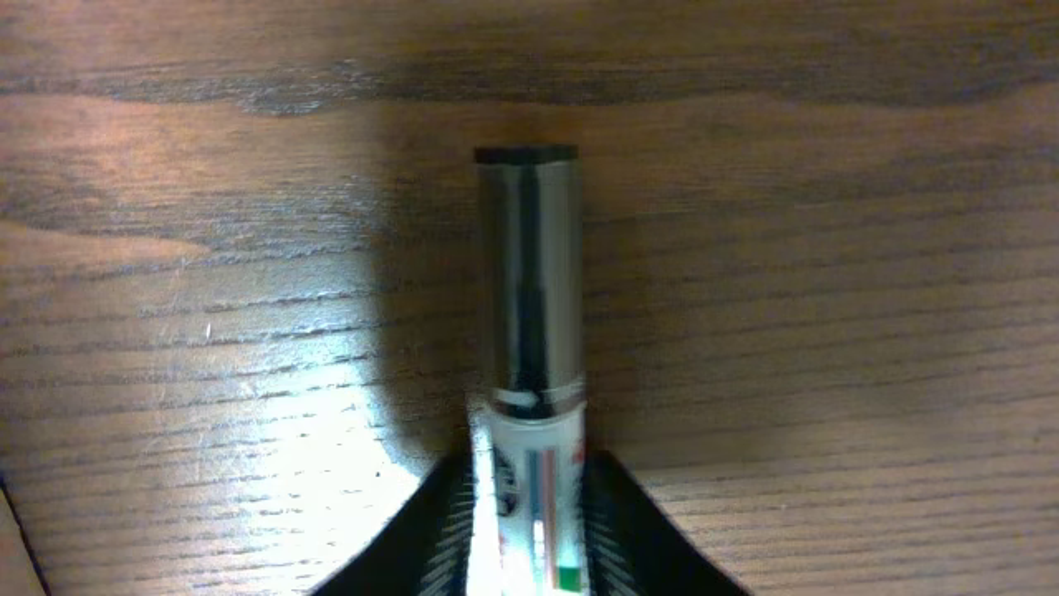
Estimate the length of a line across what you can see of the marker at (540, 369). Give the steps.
Real size ≈ 1.5 cm
Opposite edges: (485, 372), (582, 368)
Size in the image = √((582 - 485)² + (372 - 368)²) = 97 px
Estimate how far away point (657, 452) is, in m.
0.097
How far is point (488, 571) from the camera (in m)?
0.105
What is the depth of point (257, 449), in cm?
9.6
